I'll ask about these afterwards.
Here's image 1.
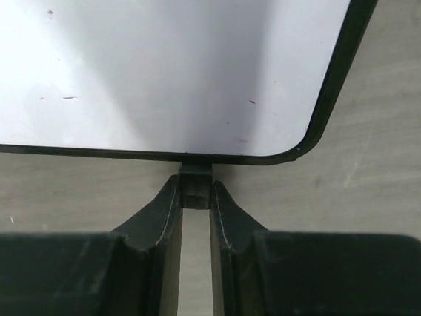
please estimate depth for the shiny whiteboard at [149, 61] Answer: About 8.4 cm.
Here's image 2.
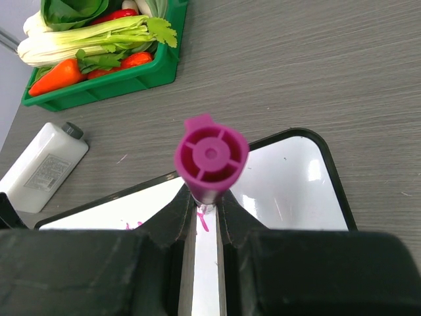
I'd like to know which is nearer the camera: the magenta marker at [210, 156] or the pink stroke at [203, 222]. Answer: The magenta marker.
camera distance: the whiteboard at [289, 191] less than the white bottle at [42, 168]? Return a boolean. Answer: True
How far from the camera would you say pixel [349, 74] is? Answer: About 31.4 cm.
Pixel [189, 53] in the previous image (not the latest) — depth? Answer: About 8.2 cm.
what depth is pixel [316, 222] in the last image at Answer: About 17.5 cm.
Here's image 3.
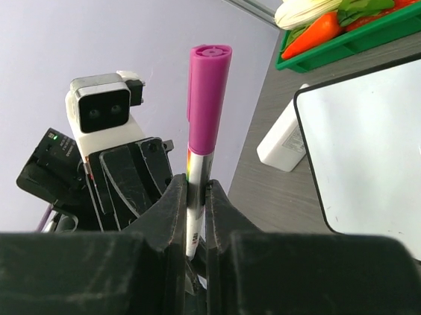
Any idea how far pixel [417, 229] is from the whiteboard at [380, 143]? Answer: About 9.3 cm.
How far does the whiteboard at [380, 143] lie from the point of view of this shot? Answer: About 30.2 cm.
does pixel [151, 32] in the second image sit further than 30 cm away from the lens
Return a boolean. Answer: True
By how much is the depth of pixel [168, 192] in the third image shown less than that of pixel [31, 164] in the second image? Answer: 30.5 cm.
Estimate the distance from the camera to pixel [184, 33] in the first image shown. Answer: About 7.8 cm.
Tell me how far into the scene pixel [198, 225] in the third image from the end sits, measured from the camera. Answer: About 16.3 cm.
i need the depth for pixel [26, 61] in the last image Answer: About 66.8 cm.
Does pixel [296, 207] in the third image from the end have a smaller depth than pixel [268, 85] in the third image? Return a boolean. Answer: True
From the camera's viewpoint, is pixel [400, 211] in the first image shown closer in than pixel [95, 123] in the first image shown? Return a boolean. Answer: False
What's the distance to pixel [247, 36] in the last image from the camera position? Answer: About 85.6 cm.
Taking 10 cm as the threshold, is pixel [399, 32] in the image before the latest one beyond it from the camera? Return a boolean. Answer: True
